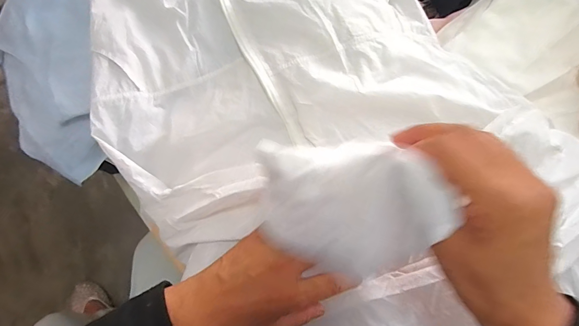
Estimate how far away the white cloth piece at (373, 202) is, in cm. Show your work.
Edges: (263, 210), (461, 210)
Physical span ≈ 11.8 cm
Span in the image = 461 - 263 = 198 px
Focal length ≈ 340 px
Depth = focal length * physical span / span in the image = 340 * 11.8 / 198 = 20.3 cm
